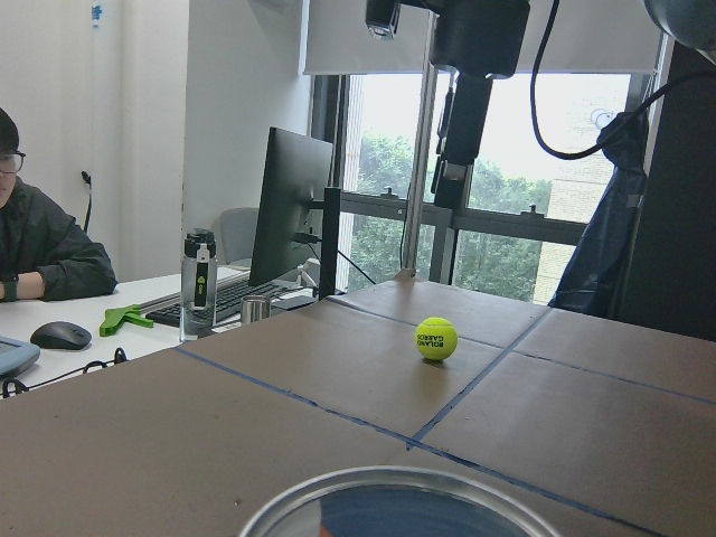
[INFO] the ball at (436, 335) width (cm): 6.4
